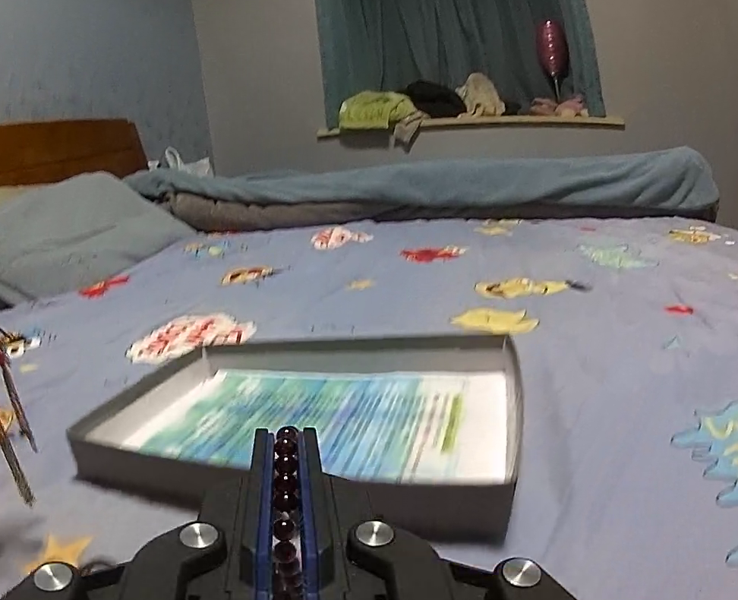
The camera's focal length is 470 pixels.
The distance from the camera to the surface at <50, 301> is 724 mm.
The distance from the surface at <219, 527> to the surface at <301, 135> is 2544 mm.
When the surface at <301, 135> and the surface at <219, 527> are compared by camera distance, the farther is the surface at <301, 135>.
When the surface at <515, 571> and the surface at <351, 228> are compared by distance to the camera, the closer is the surface at <515, 571>.
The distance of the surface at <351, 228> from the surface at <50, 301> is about 721 mm.
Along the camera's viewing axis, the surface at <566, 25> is 2105 mm out.
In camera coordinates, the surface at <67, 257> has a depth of 881 mm.
